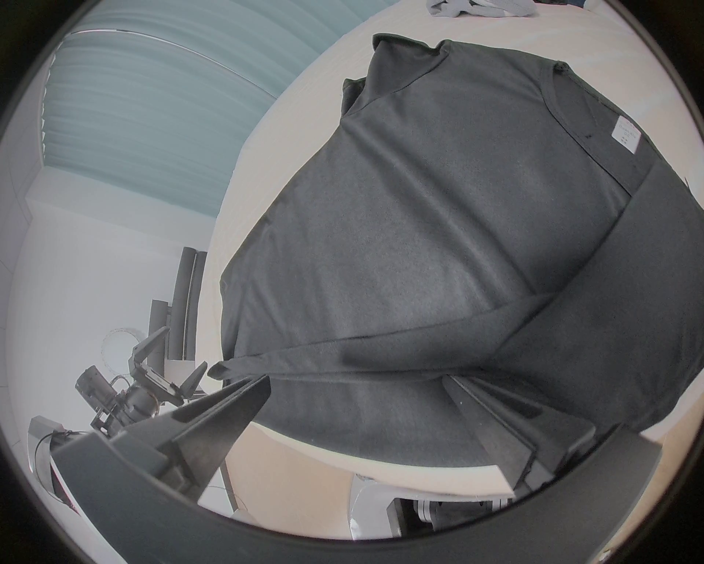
- How far does the surface at (467, 168) lie from the point of view of this shot in cm? Reply in plain English.
- It's roughly 10.4 cm from the lens.
- How far away from the viewer does the surface at (413, 289) sit in cm? Reply in plain English.
- Its depth is about 11.3 cm.
- is the surface at (269, 181) behind the surface at (332, 395) depth-wise
- Yep.
- When you look at this picture and think about how far things are from the camera, which would you say is nearer, the surface at (421, 436) or the surface at (314, 213)? Reply in plain English.
- That would be the surface at (421, 436).
- Range to the surface at (365, 119) in cm? Reply in plain English.
- Looks like 17.5 cm.
- I want to know how far the surface at (365, 119) is from the surface at (332, 395). Use cm. Reply in plain English.
- 27.8 cm or so.
